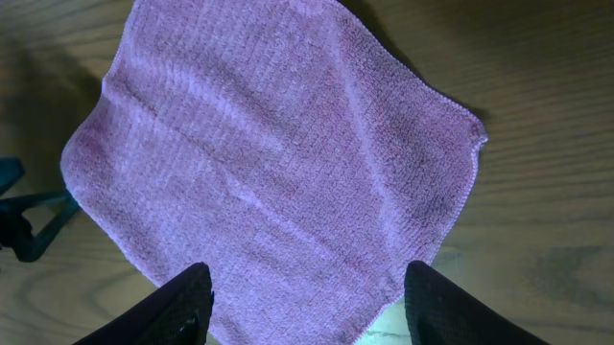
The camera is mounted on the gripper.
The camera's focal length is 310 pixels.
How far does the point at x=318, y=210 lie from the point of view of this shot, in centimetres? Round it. The point at x=318, y=210 sits about 24 cm away.
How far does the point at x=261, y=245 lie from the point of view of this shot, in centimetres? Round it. The point at x=261, y=245 sits about 26 cm away.
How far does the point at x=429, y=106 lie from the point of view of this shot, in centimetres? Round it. The point at x=429, y=106 sits about 20 cm away.
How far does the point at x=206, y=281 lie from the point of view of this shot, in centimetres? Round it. The point at x=206, y=281 sits about 9 cm away.
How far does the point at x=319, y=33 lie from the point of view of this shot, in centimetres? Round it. The point at x=319, y=33 sits about 21 cm away.
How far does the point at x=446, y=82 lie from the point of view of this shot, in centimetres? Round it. The point at x=446, y=82 sits about 20 cm away.
